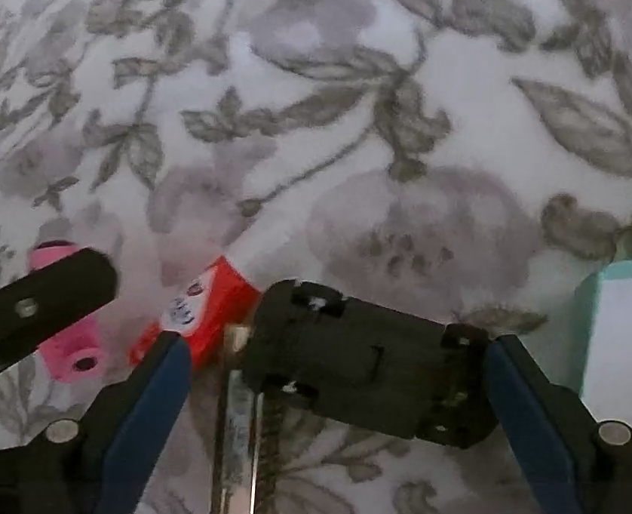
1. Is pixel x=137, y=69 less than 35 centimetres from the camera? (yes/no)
yes
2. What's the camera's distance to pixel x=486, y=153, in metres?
The depth is 0.15 metres.
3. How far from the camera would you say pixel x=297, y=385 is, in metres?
Its depth is about 0.12 metres.
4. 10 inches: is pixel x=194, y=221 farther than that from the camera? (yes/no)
no
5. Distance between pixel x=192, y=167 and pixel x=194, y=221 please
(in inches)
I get 1 inch.
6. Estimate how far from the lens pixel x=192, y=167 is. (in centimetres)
It's 19 centimetres away.
